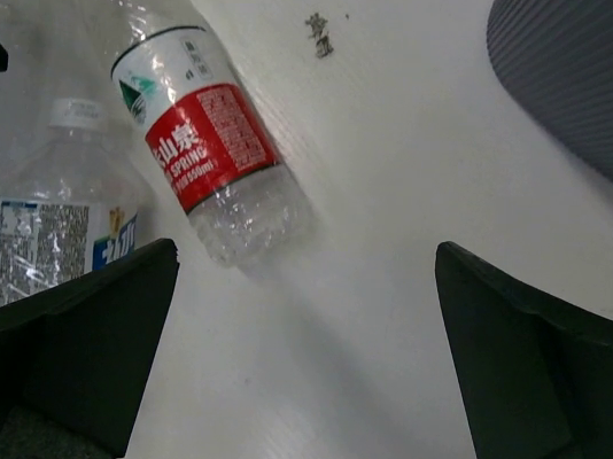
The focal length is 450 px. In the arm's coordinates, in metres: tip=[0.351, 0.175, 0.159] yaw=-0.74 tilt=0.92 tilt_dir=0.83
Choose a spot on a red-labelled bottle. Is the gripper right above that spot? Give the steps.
Red-labelled bottle: at (198, 140)
Spot straight below the gripper: (314, 234)
Offset right in the image ≈ -0.059 m
Offset up in the image ≈ 0.051 m
Image right, in the arm's axes = (cos(yaw), sin(yaw)) = (cos(-0.74), sin(-0.74)) = (0.738, -0.674)
Image up, in the arm's axes = (-sin(yaw), cos(yaw)) = (0.674, 0.738)
Move = offset right × image right + offset up × image up = -0.059 × (0.738, -0.674) + 0.051 × (0.674, 0.738) = (-0.009, 0.077) m
Goal = tip + move = (0.351, 0.175) + (-0.009, 0.077) = (0.342, 0.252) m
Length of the move = √((-0.009)² + 0.077²) = 0.078 m
Lined up (within 0.02 m)? 0.078 ≥ 0.02, so no
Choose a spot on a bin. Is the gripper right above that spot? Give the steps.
Bin: at (598, 48)
Spot straight below the gripper: (314, 234)
Offset right in the image ≈ 0.125 m
Offset up in the image ≈ 0.083 m
Image right, in the arm's axes = (cos(yaw), sin(yaw)) = (cos(-0.74), sin(-0.74)) = (0.738, -0.674)
Image up, in the arm's axes = (-sin(yaw), cos(yaw)) = (0.674, 0.738)
Move = offset right × image right + offset up × image up = 0.125 × (0.738, -0.674) + 0.083 × (0.674, 0.738) = (0.148, -0.023) m
Goal = tip + move = (0.351, 0.175) + (0.148, -0.023) = (0.499, 0.152) m
Length of the move = √(0.148² + (-0.023)²) = 0.150 m
Lined up (within 0.02 m)? 0.150 ≥ 0.02, so no
